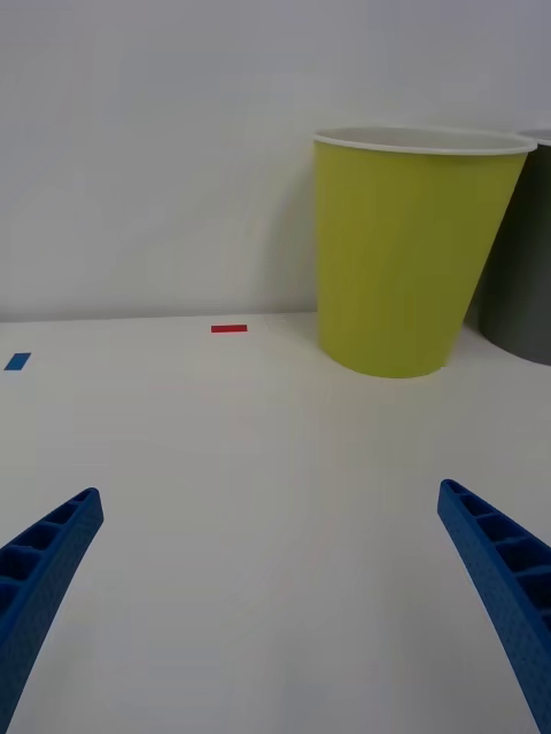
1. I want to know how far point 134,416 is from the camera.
The camera is 42.8 centimetres from point 134,416.
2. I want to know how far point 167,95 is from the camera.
The camera is 48.3 centimetres from point 167,95.
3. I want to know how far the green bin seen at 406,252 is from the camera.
The camera is 40.4 centimetres from the green bin seen at 406,252.
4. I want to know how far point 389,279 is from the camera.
The camera is 42.4 centimetres from point 389,279.
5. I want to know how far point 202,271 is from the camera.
The camera is 58.8 centimetres from point 202,271.
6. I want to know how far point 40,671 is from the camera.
The camera is 23.7 centimetres from point 40,671.
